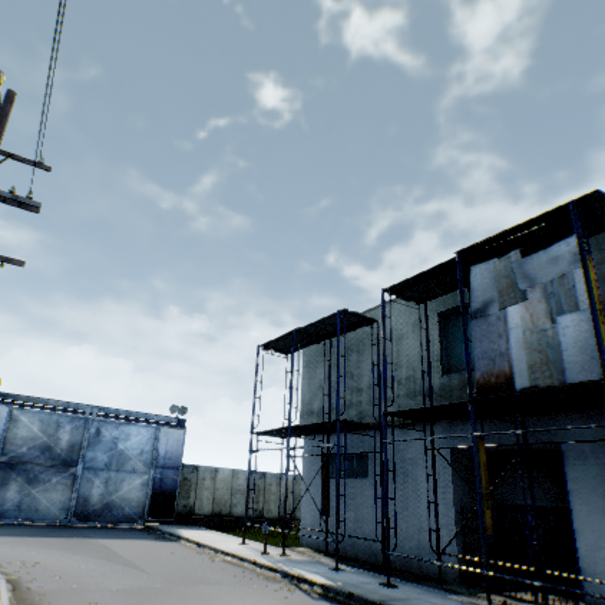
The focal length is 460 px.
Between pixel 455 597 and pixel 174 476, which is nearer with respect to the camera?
pixel 455 597

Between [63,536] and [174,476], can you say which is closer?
[63,536]

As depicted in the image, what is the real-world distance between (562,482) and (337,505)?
6637 mm

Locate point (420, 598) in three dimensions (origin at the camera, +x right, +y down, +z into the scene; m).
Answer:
(2.83, 7.26, 11.21)

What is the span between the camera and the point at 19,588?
9.11 m

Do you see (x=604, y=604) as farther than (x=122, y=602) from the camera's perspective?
Yes

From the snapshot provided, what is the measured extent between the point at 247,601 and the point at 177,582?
2.35 m

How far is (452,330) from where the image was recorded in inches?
666

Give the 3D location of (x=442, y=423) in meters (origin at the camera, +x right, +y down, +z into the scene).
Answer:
(4.70, 4.22, 16.11)

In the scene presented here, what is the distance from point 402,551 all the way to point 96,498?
1675 cm

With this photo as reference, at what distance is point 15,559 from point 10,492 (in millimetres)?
11678

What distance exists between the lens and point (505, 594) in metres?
12.9

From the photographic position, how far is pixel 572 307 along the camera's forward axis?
10792 millimetres

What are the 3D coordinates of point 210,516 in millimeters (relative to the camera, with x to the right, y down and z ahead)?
(-5771, 13293, 27230)

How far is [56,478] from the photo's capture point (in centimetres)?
2288

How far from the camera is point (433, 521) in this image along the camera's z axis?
15332mm

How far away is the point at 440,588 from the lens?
12858 millimetres

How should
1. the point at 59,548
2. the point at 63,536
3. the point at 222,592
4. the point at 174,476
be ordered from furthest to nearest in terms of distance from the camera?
the point at 174,476, the point at 63,536, the point at 59,548, the point at 222,592

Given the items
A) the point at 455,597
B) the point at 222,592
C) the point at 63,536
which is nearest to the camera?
the point at 222,592

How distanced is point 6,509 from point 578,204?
26.6 m

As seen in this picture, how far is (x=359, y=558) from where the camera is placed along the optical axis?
57.3 ft

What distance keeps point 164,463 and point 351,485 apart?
1289 cm

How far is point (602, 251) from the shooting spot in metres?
13.3
